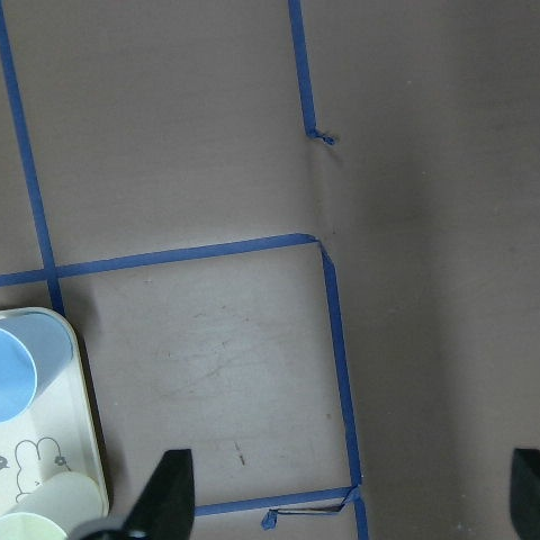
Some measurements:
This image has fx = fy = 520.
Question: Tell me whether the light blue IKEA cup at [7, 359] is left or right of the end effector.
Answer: Left.

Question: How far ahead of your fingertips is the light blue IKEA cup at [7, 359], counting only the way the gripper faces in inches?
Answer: 11.2 inches.

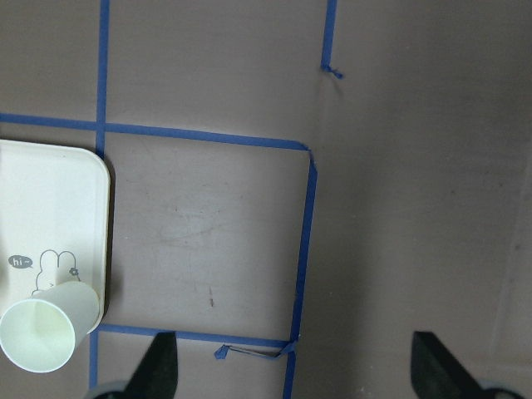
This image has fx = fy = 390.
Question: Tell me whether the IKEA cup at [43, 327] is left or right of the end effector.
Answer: Left.

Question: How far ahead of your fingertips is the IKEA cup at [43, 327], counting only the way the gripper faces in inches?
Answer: 10.3 inches.

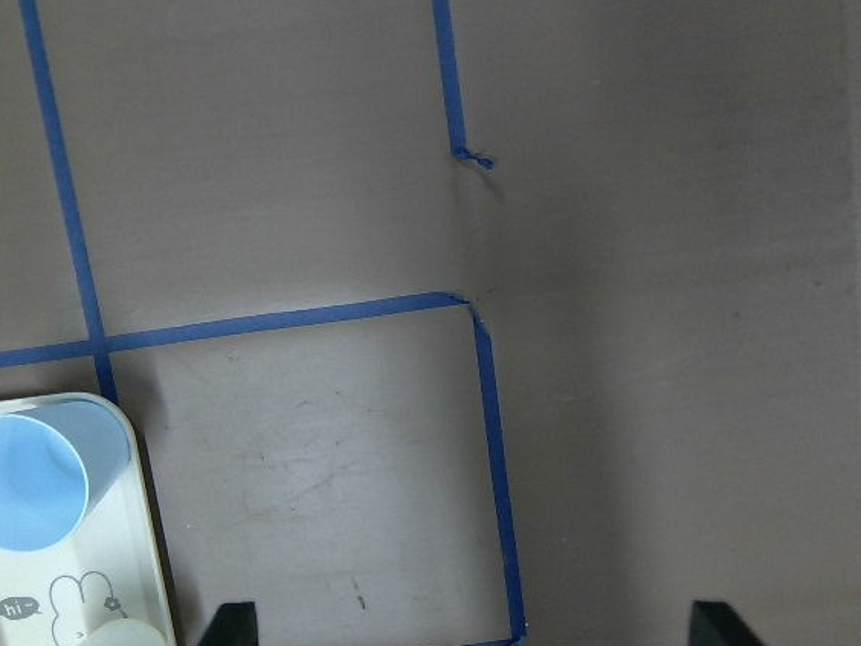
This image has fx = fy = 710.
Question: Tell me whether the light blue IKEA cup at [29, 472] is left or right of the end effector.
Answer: Left.

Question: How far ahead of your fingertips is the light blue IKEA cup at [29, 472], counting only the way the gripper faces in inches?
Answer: 10.5 inches.

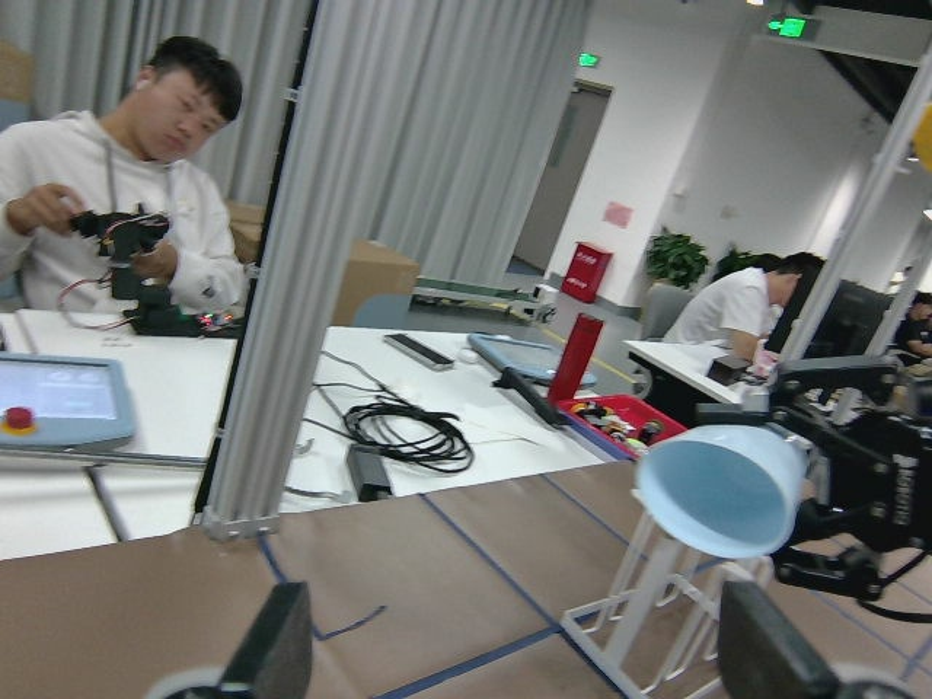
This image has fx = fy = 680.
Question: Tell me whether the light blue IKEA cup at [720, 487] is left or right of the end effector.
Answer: Right.

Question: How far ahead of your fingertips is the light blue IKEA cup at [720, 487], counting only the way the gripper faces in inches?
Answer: 10.3 inches.

